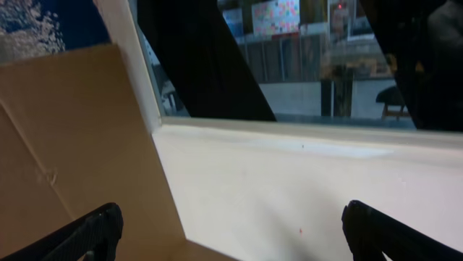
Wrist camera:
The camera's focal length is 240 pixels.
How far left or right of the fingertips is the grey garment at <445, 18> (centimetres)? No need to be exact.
25 cm to the right

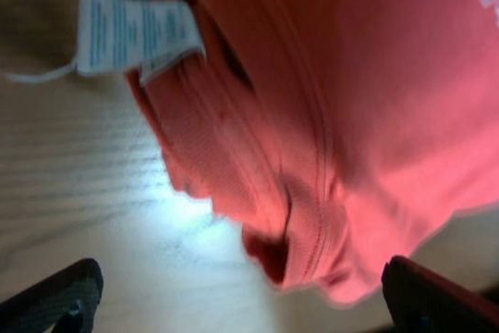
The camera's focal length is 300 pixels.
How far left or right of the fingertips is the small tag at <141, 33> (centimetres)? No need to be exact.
3 cm to the left

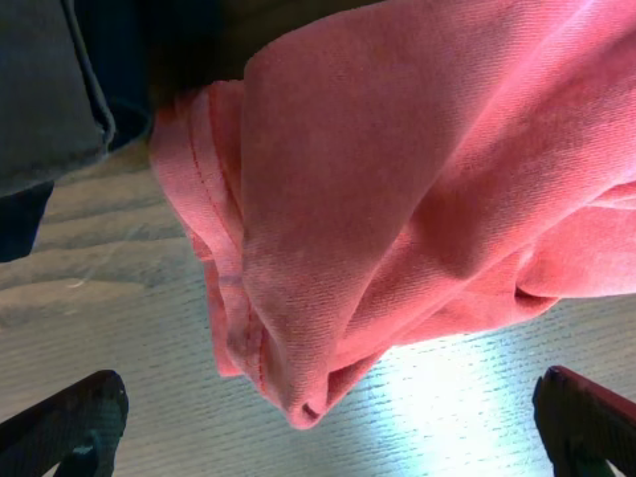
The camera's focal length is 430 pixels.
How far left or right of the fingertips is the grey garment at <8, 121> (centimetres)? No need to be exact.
4 cm to the left

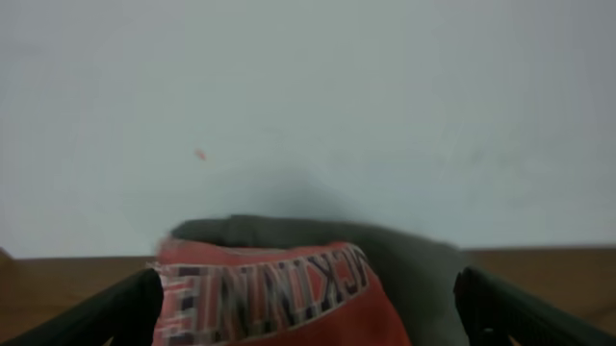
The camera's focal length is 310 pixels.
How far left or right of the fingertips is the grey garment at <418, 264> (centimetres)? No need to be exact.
14 cm to the right

